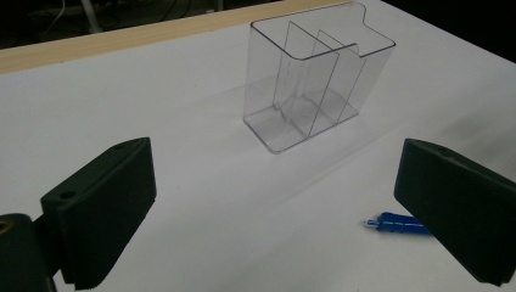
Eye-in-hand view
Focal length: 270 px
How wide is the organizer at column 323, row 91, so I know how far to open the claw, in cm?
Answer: 14.3 cm
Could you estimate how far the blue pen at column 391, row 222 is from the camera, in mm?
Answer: 207 mm
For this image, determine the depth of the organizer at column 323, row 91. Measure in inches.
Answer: 8.6 in
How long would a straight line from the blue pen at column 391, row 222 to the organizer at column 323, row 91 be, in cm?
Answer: 11.7 cm
